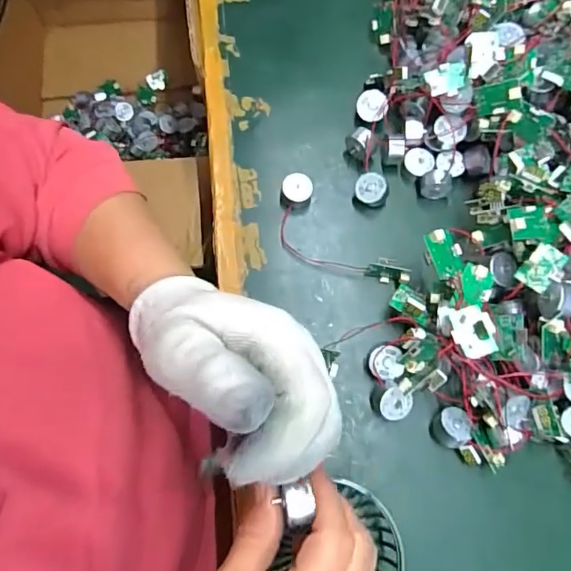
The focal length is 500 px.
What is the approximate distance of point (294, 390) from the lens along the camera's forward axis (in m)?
0.18

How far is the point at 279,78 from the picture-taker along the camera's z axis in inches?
16.58

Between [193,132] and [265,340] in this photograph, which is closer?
[265,340]

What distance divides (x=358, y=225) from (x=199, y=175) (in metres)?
0.18

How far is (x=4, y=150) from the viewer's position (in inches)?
11.00

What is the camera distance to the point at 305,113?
413mm

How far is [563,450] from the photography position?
33.9 centimetres

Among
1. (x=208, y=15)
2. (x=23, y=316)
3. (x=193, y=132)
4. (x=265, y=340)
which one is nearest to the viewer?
(x=265, y=340)

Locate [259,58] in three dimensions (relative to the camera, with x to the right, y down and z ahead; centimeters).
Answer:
(-2.2, -19.5, 42.8)

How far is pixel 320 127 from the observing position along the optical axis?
0.41 m

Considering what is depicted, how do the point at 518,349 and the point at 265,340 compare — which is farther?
the point at 518,349

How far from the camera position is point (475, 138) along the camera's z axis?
38.3 centimetres

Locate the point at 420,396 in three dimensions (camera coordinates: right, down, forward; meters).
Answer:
(0.093, 0.076, 0.343)

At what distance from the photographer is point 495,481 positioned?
340 millimetres

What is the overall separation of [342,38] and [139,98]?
15.15 inches

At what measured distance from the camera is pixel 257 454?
175mm

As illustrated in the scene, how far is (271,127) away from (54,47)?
0.57 metres

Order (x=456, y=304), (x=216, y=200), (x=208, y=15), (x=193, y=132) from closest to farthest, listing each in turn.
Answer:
(x=456, y=304) → (x=216, y=200) → (x=208, y=15) → (x=193, y=132)

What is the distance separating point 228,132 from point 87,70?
543 millimetres

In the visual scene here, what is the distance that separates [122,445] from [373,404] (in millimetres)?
164

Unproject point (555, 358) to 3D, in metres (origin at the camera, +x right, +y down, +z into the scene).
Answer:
(0.167, 0.045, 0.310)

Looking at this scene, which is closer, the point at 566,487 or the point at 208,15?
the point at 566,487

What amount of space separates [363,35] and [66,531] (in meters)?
0.43
